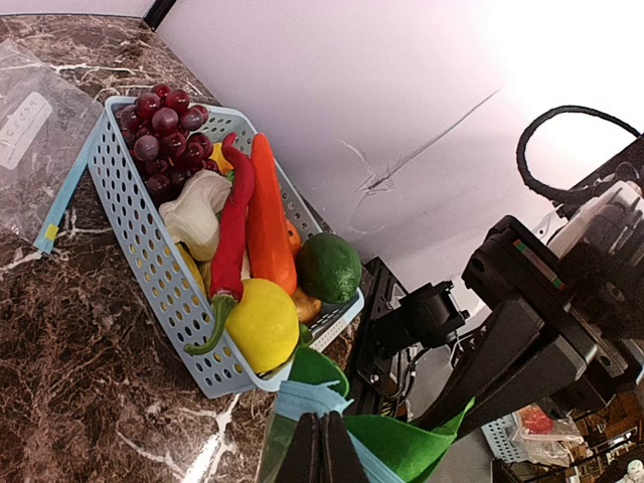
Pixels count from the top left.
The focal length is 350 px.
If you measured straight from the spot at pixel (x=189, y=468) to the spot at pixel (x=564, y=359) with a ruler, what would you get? approximately 26.8 centimeters
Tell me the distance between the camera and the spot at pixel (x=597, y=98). approximately 44.0 centimeters
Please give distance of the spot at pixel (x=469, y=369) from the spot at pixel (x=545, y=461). approximately 77.3 centimeters
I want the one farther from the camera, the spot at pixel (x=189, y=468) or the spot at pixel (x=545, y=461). the spot at pixel (x=545, y=461)
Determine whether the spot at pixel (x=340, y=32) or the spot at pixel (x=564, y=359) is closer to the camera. the spot at pixel (x=564, y=359)
